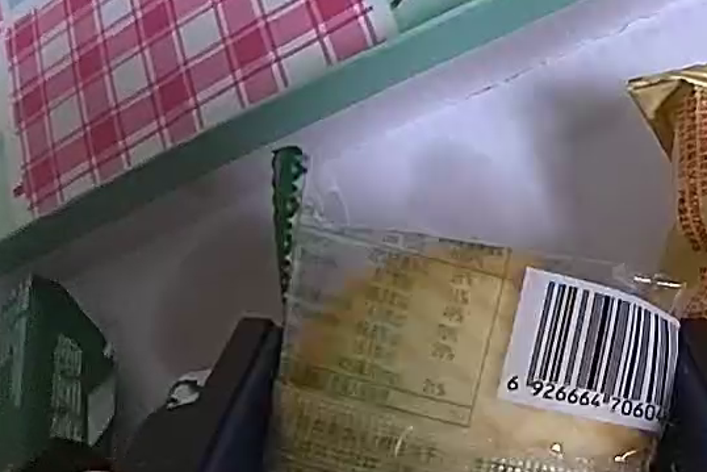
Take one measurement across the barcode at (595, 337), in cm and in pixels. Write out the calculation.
Real size ≈ 1.6 cm
Edge pixels: (580, 414), (605, 289)
Apparent size = √((605 - 580)² + (414 - 289)²) = 127 px
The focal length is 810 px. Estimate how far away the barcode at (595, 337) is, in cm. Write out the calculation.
Depth = focal length · real size / apparent size = 810 · 1.6 / 127 = 10.2 cm
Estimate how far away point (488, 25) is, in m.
0.168
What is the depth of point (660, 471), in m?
0.100
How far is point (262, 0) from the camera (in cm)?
21.6
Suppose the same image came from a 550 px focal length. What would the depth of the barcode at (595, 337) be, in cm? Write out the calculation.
Depth = focal length · real size / apparent size = 550 · 1.6 / 127 = 6.9 cm
